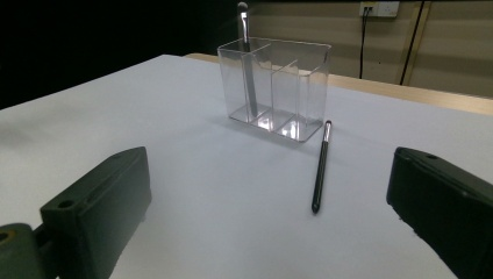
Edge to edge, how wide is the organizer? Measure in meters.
0.130
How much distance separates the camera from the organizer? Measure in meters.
0.278
